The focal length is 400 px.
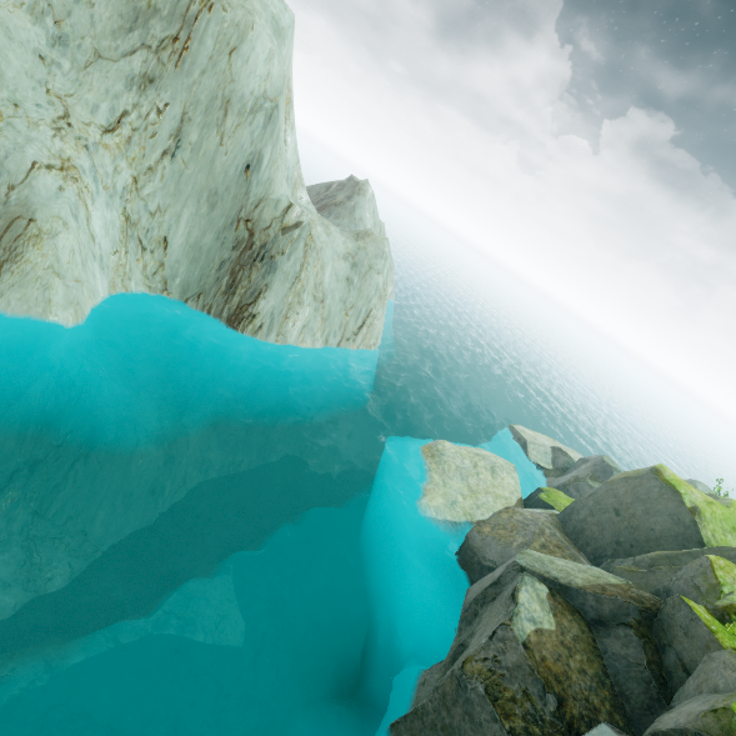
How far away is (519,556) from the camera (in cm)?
1156

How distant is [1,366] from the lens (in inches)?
525

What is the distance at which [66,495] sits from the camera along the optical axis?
1596 centimetres

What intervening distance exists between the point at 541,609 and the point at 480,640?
171 cm

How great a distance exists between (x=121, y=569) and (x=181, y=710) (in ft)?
27.5

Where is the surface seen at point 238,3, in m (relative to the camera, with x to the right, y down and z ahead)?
(-5.42, -15.19, 16.19)

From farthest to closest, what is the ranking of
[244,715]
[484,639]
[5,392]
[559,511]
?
[559,511] > [5,392] > [244,715] > [484,639]

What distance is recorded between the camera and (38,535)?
15.6 m

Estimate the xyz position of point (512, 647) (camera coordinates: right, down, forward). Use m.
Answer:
(3.05, 5.90, 8.64)

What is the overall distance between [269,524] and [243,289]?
40.9 feet

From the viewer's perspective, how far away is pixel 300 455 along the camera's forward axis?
24.6 meters

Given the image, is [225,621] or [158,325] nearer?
[225,621]

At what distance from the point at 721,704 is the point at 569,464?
23.2 m

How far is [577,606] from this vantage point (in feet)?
33.3

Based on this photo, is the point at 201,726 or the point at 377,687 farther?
the point at 377,687

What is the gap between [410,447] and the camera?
20.8 m

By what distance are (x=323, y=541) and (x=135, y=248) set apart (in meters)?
15.3

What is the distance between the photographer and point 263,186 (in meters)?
19.0

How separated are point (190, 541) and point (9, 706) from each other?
10.4 metres

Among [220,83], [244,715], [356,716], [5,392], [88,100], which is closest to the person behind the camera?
[244,715]

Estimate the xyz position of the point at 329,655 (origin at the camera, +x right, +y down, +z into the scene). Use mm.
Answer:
(-1353, 9890, 14023)

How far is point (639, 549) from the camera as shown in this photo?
15001 mm

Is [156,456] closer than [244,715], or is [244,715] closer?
[244,715]
